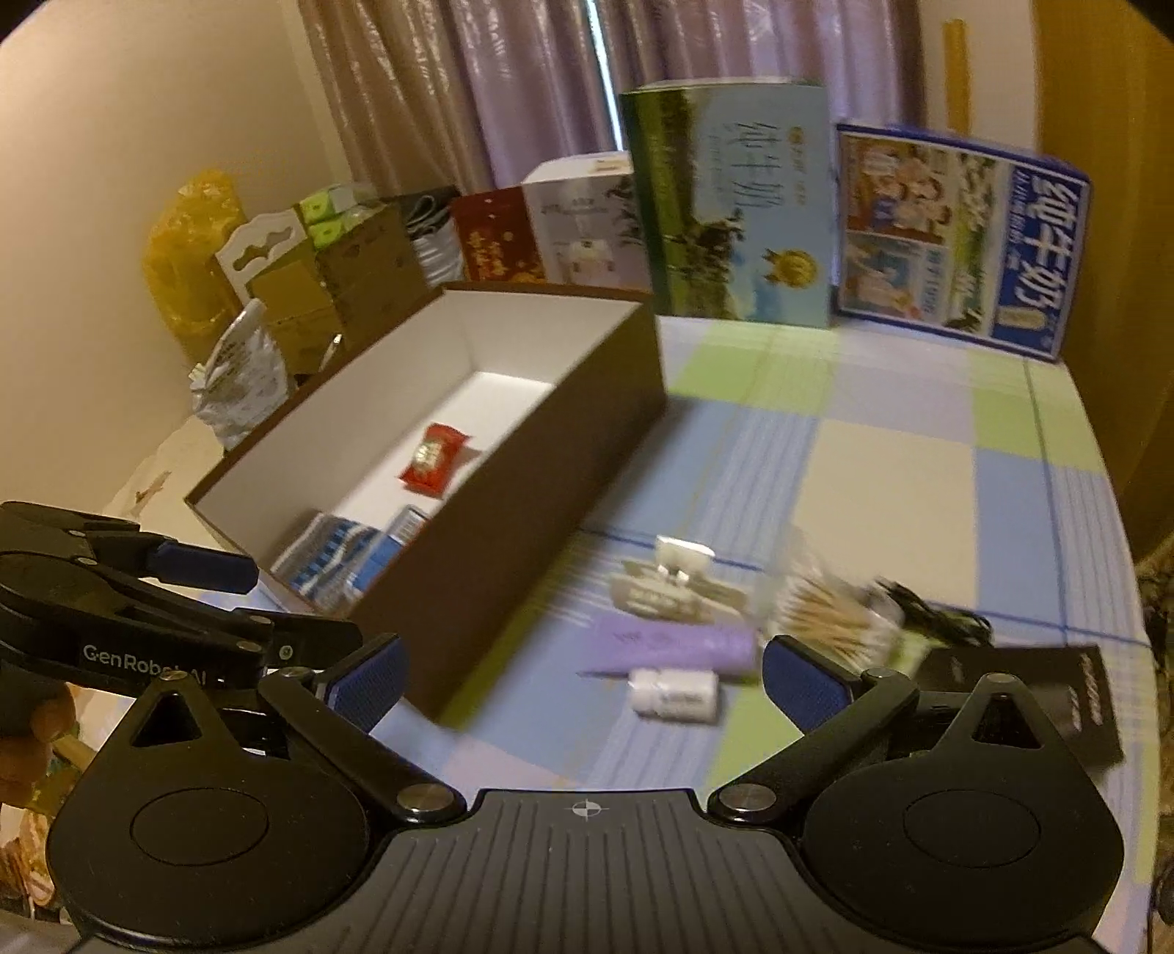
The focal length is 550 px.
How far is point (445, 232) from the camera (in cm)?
143.2
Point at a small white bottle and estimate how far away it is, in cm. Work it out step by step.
Position in the image: (675, 693)
Endpoints: (628, 693), (720, 698)
Size in the image = sqrt((720 - 628)^2 + (698 - 693)^2) = 92 px
Physical size: about 5.0 cm
Distance = focal length * physical size / size in the image = 550 * 5.0 / 92 = 29.9 cm
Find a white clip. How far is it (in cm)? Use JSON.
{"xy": [682, 574], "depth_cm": 31.9}
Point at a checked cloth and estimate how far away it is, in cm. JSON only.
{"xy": [895, 477], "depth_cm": 38.4}
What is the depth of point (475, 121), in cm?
131.1
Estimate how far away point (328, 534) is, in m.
0.425
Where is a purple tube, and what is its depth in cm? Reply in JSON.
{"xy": [675, 649], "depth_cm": 30.8}
